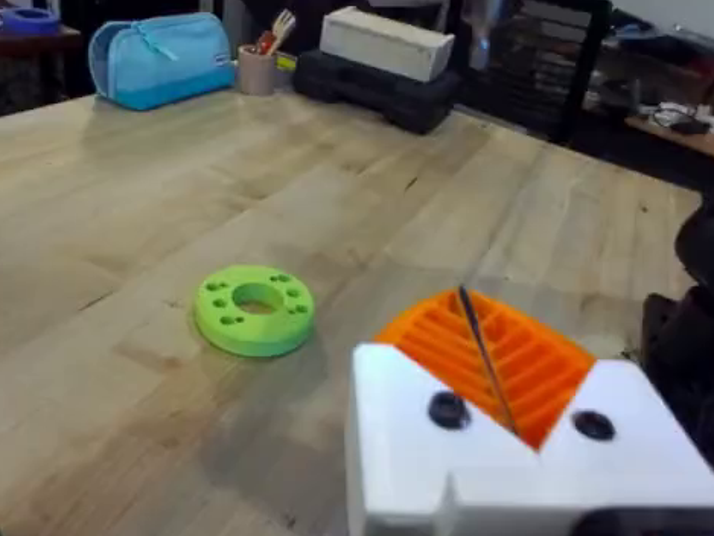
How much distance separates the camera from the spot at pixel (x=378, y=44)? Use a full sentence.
The range from the camera to the spot at pixel (x=378, y=44) is 86.0 cm.
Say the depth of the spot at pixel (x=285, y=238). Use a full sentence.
The distance from the camera to the spot at pixel (x=285, y=238) is 53.2 cm.
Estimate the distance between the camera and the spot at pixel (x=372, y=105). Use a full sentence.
The z-distance from the camera to the spot at pixel (x=372, y=105) is 86.8 cm.
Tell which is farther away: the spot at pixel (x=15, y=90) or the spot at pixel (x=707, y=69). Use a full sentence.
Comparing how far the spot at pixel (x=15, y=90) and the spot at pixel (x=707, y=69) are from the camera, the farther is the spot at pixel (x=15, y=90).
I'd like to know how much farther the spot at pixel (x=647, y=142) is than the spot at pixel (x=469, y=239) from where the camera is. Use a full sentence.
The difference in camera distance, the spot at pixel (x=647, y=142) minus the spot at pixel (x=469, y=239), is 91.5 cm.
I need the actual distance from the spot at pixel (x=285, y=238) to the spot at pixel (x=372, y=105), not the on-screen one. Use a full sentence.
As the crow flies, the spot at pixel (x=285, y=238) to the spot at pixel (x=372, y=105) is 41.4 cm.
